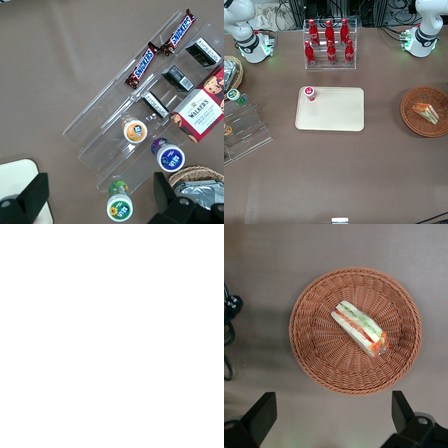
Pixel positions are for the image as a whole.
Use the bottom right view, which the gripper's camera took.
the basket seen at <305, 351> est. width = 29 centimetres
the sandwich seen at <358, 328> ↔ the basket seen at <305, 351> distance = 16 centimetres
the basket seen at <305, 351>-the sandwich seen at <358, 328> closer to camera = the sandwich
